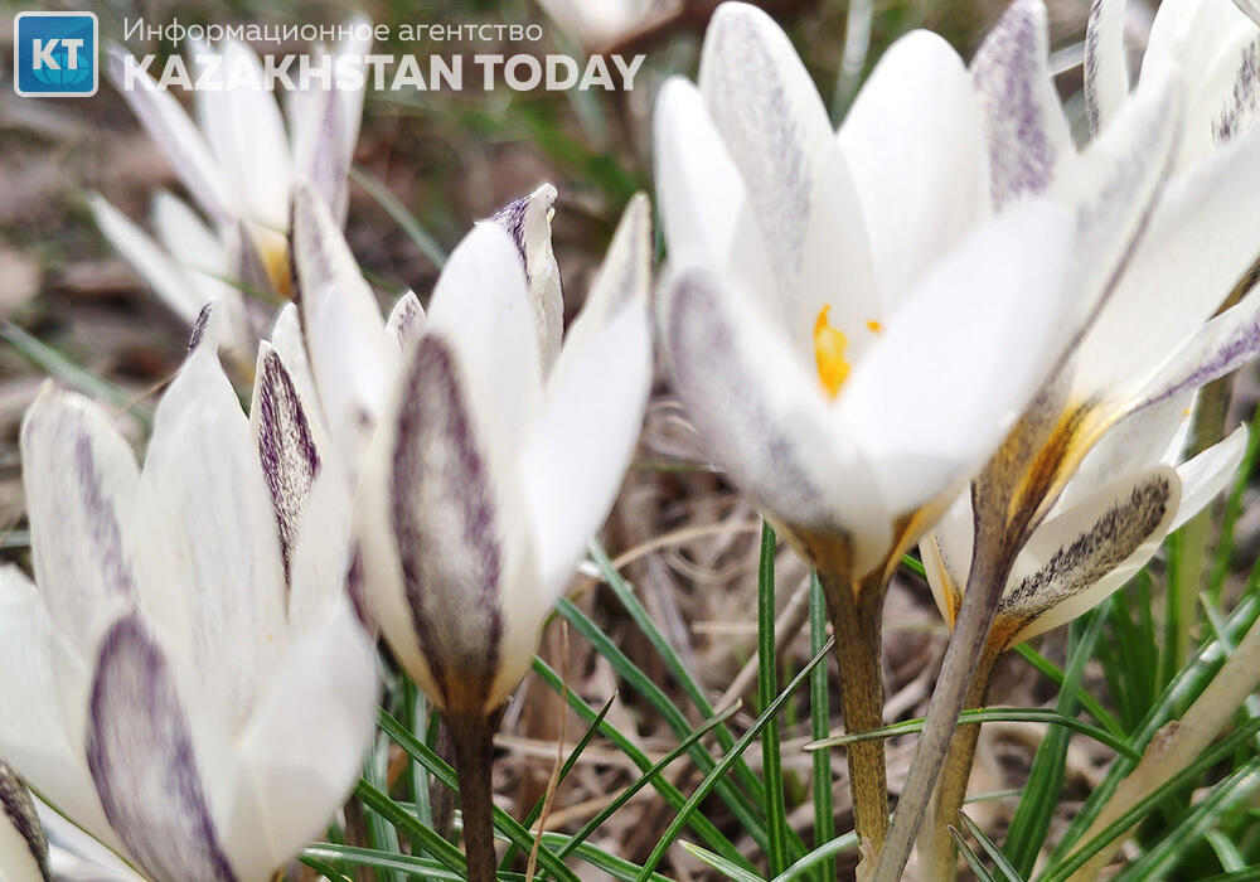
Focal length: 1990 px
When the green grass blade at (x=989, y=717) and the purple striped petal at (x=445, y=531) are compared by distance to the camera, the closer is the purple striped petal.
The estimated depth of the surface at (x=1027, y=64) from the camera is 153 millimeters.
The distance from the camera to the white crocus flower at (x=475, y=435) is 142 millimeters.
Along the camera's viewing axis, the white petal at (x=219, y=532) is 152 millimeters out.
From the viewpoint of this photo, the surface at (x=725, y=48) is 159 millimeters away.
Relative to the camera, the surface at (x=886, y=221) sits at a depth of 159 millimeters.
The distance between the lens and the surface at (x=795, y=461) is 142 millimeters.
